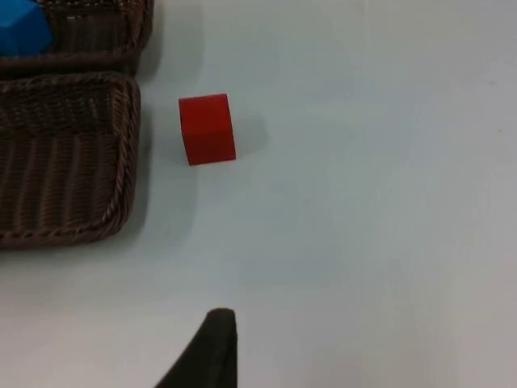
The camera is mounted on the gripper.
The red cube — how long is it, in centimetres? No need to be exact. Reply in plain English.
Measured along its longest side, the red cube is about 7 cm.

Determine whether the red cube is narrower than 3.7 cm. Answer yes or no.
no

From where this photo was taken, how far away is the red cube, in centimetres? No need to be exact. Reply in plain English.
Relative to the camera, the red cube sits at a depth of 47 cm.

